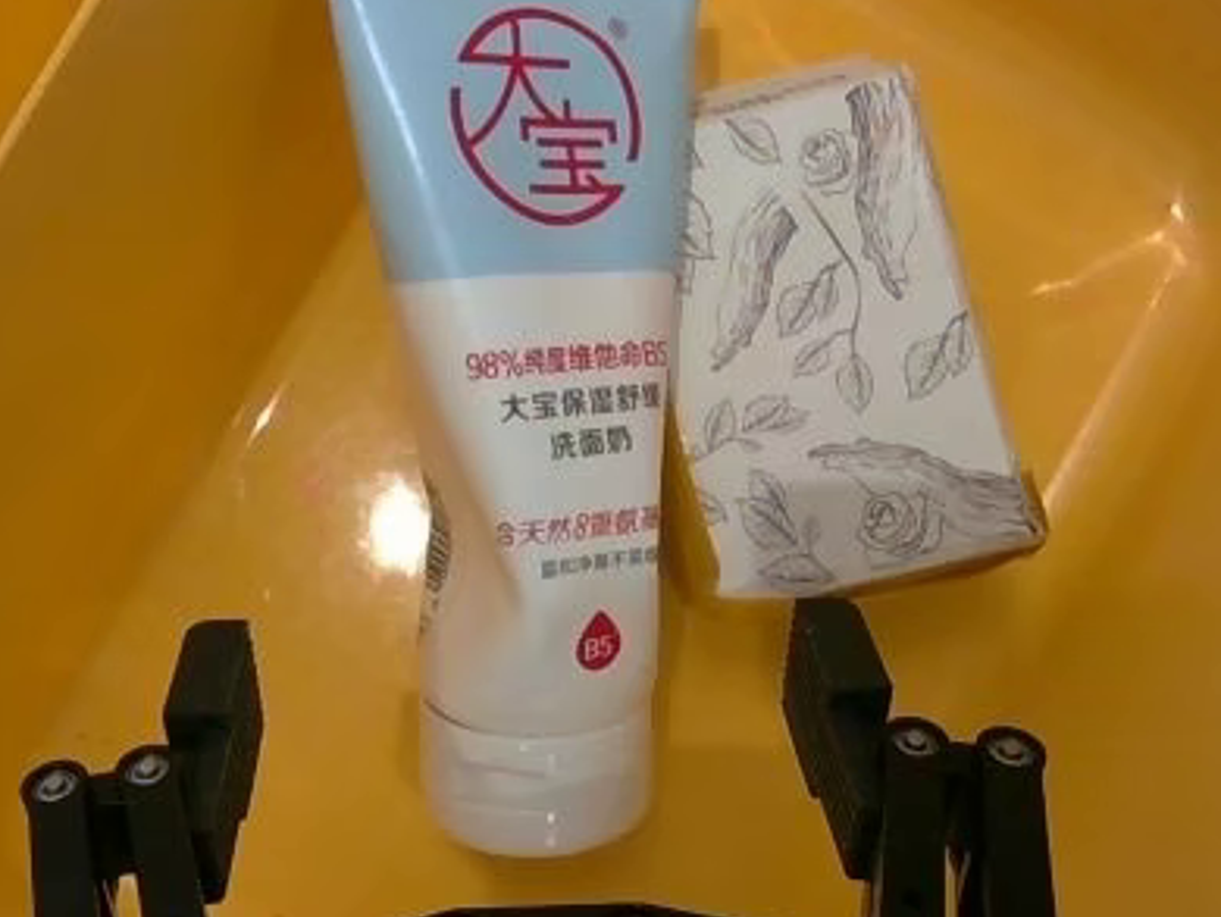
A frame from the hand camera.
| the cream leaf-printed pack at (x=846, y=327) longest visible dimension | 9.1 centimeters |
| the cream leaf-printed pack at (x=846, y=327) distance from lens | 21.7 centimeters |
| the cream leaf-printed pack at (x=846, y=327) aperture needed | 5.2 centimeters |
